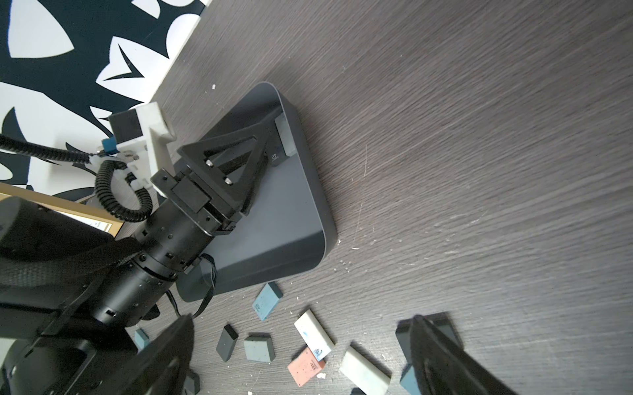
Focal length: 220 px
Is the black-and-white eraser @ (x=282, y=141) located at the right of the gripper, in this picture? Answer yes or no.
=> no
What advance is still needed to bring the fingertips level with the black-and-white eraser @ (x=282, y=141)? Use centimeters.
=> 20 centimetres ahead.
